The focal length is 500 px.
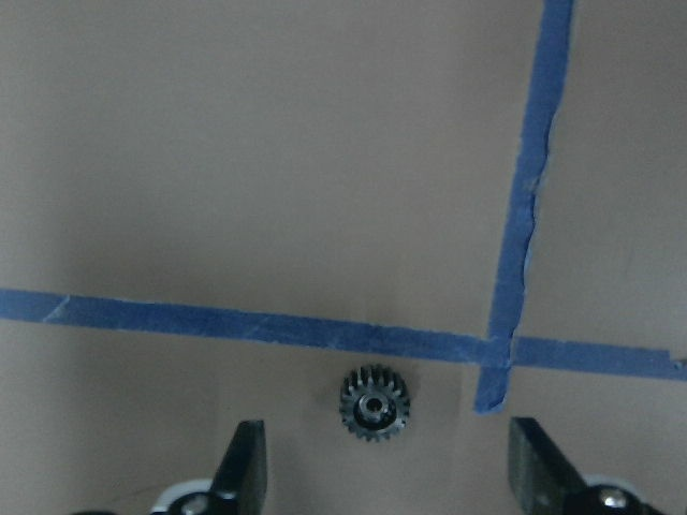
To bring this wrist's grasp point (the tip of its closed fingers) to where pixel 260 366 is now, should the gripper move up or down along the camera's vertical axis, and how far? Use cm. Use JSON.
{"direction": "up", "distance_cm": 2.3}

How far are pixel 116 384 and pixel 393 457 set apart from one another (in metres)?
0.094

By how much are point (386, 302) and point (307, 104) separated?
6.4 centimetres

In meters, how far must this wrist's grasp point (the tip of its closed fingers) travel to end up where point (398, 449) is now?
0.010

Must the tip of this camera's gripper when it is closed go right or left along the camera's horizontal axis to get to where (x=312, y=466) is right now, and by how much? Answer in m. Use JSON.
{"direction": "left", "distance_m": 0.024}

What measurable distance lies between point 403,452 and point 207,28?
14.4cm

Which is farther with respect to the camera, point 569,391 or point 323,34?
point 569,391

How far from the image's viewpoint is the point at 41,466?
16.8 cm

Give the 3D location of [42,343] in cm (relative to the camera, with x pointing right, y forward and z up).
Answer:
(-9.7, 15.9, -2.7)

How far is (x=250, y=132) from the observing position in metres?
0.145

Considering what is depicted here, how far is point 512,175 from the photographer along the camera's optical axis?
147 millimetres

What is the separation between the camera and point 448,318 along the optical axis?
0.157 meters

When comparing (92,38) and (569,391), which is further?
(569,391)

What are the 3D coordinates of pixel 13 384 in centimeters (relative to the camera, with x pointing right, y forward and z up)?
(-10.9, 16.2, -4.1)

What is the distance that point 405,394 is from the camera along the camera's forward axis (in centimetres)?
15.8

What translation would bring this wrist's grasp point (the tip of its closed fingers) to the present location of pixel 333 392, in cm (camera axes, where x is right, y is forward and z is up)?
(-1.7, 0.2, 1.4)

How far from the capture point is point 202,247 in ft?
0.500

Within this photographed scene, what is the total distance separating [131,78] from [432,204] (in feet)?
0.309

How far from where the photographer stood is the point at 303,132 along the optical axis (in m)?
0.145

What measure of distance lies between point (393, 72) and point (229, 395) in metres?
0.112

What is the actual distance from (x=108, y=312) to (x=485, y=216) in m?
0.121

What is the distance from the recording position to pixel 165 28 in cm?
13.9

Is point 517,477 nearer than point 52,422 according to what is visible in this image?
Yes

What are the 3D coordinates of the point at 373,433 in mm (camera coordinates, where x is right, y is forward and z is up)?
(8, 155, -54)

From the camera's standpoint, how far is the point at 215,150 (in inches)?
5.76
